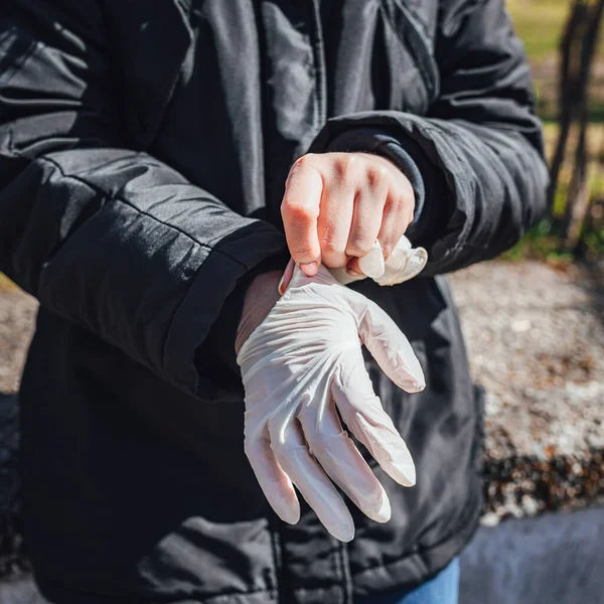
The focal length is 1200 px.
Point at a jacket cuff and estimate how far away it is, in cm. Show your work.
Pixel: (408, 167)
Edges: (357, 128), (445, 227)
Span in the image = √((445 − 357)² + (227 − 128)²) = 132 px
Real span ≈ 10.1 cm
Distance = focal length × real span / span in the image = 1200 × 10.1 / 132 = 91.8 cm
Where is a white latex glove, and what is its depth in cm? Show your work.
Pixel: (312, 394)
Edges: (320, 267), (336, 537)
Span in the image = √((336 − 320)² + (537 − 267)²) = 270 px
Real span ≈ 18.4 cm
Distance = focal length × real span / span in the image = 1200 × 18.4 / 270 = 81.8 cm
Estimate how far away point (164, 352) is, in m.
0.867
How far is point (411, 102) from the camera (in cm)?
101.2
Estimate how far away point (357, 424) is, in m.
0.803
